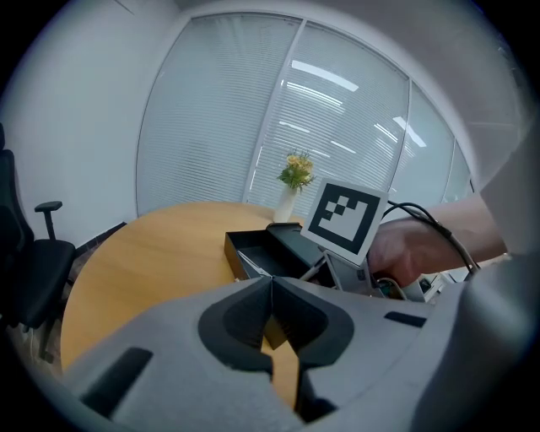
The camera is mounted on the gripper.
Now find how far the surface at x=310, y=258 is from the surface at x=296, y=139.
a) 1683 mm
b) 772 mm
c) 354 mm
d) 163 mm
b)
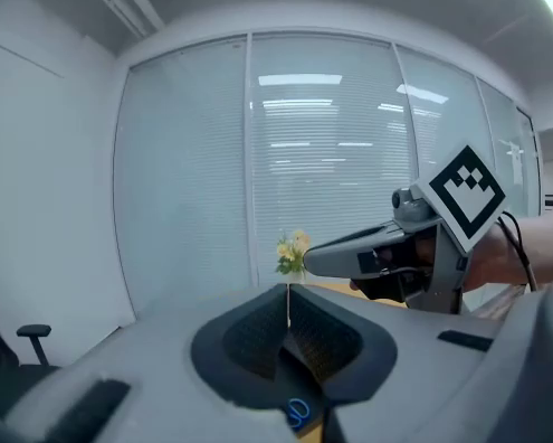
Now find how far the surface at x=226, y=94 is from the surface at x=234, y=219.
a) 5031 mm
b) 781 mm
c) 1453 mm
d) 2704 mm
b)
